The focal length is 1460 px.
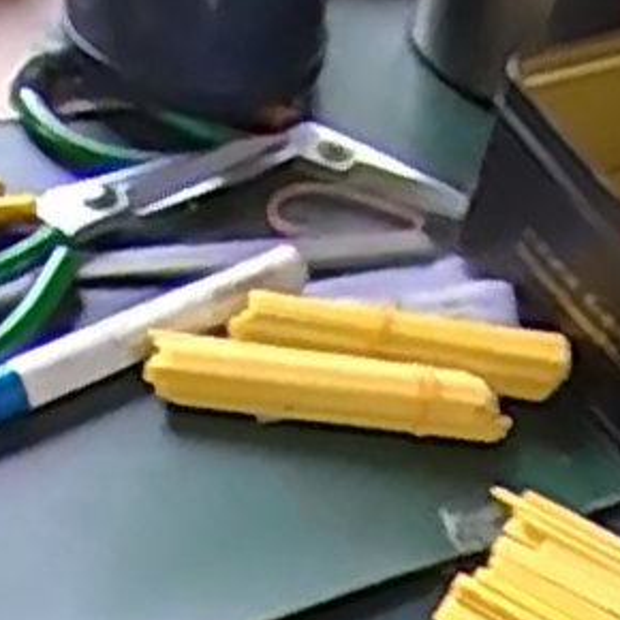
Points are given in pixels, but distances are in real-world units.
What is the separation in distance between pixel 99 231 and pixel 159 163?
3.7cm

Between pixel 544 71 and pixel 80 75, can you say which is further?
pixel 80 75

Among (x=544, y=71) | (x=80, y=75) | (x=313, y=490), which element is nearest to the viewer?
(x=313, y=490)

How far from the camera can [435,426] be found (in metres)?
0.432

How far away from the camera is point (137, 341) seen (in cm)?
44.1

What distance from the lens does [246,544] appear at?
1.315 ft

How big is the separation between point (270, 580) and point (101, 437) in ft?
0.248

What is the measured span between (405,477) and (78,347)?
4.15 inches

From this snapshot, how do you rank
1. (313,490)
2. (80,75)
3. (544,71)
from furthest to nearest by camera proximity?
(80,75), (544,71), (313,490)

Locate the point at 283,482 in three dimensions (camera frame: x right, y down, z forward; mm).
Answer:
(-8, 50, 423)

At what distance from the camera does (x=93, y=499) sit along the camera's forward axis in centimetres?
41.2

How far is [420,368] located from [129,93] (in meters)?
0.195

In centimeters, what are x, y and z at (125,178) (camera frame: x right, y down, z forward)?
(-6.4, -4.5, 50.8)

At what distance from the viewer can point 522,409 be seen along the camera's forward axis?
1.475 ft

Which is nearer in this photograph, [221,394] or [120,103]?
[221,394]

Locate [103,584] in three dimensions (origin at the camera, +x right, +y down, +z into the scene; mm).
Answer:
(-55, 73, 383)

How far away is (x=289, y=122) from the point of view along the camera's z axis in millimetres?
548

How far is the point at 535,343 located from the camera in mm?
448

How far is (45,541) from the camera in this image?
0.397m

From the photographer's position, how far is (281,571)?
0.393 m

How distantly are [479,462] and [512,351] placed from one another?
3.7 centimetres

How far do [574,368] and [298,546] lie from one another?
106 mm
